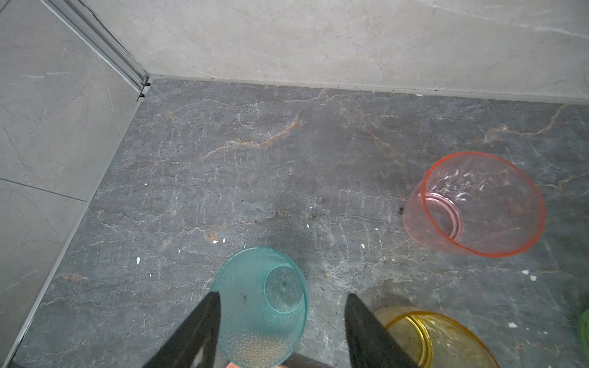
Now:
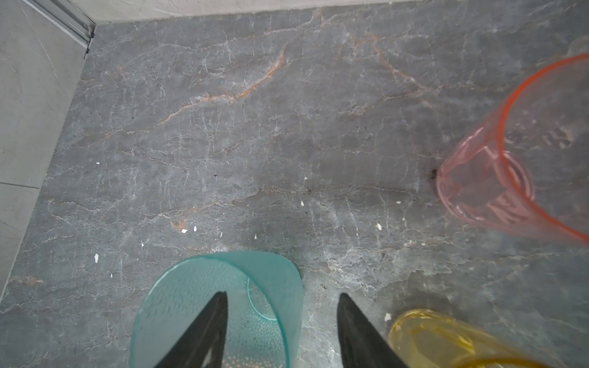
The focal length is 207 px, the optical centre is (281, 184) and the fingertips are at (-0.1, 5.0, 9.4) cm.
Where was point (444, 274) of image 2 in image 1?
[407, 282]
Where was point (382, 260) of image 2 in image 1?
[364, 270]
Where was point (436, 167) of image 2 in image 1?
[402, 206]
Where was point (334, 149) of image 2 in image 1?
[332, 188]
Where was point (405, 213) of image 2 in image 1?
[381, 237]
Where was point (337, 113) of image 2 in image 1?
[335, 162]
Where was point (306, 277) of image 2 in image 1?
[309, 281]
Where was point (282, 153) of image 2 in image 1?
[295, 188]
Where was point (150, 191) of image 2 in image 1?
[189, 209]
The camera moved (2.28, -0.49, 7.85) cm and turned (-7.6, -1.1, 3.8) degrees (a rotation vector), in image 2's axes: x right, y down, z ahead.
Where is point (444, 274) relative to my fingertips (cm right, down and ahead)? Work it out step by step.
Same point in image 1: (407, 282)
Lens distortion: small
With the camera's turn undone = (407, 282) rotated by (7.6, 1.1, -3.8) degrees = (411, 243)
Shift in x = 411 - 444 = -33 px
Pixels from centre = 411 - 281 = 130 px
Depth = (focal length × move right - pixels from centre × move ahead) / shift = (207 × 2.28 - 130 × 7.85) / (-33) = (471.96 - 1020.5) / (-33) = -548.54 / (-33) = 16.6 cm
Right of the camera ≈ 13.1 cm
Down from the camera ≈ 6.9 cm
From the fingertips = (right, down, depth) - fingertips = (13.1, 6.9, 16.6) - (-0.1, 5.0, 9.4) = (13.2, 1.9, 7.2) cm
Between the fingers? no
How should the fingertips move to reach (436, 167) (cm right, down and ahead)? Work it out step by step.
Same point in image 1: (402, 206)
Lens distortion: small
With the camera's turn undone = (402, 206) rotated by (7.6, 1.1, -3.8) degrees = (407, 170)
Shift in x = 407 - 436 = -29 px
Pixels from centre = 407 - 281 = 126 px
Depth = (focal length × move right - pixels from centre × move ahead) / shift = (207 × 2.28 - 126 × 7.85) / (-29) = (471.96 - 989.1) / (-29) = -517.14 / (-29) = 17.8 cm
Right of the camera ≈ 13.4 cm
Down from the camera ≈ -1.3 cm
From the fingertips = (right, down, depth) - fingertips = (13.4, -1.3, 17.8) - (-0.1, 5.0, 9.4) = (13.5, -6.3, 8.4) cm
Between the fingers? no
